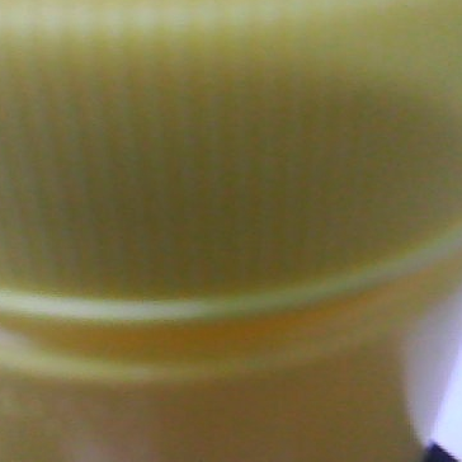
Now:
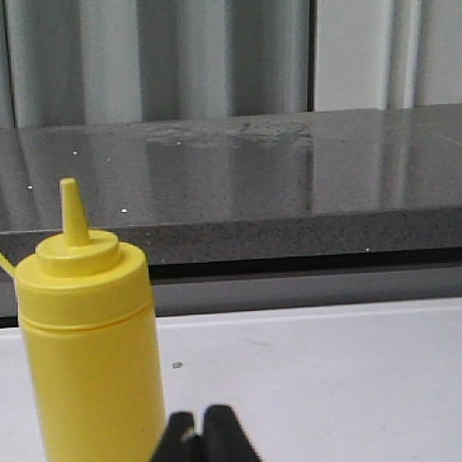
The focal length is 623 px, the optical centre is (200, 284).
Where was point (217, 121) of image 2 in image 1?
out of view
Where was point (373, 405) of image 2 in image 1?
out of view
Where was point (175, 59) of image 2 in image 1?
out of view
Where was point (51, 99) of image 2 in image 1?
out of view
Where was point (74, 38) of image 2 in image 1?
out of view
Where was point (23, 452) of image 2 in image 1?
out of view
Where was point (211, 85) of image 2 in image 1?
out of view
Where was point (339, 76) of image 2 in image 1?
out of view
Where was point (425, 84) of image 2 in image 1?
out of view
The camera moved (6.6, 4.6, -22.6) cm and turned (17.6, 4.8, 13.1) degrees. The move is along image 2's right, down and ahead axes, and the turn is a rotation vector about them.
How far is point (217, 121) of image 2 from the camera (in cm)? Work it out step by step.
Same point in image 1: out of view, so can't triangulate
Depth by eye ≈ 107.8 cm
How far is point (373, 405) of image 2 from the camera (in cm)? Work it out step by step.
Same point in image 1: out of view, so can't triangulate
Depth by eye ≈ 45.3 cm
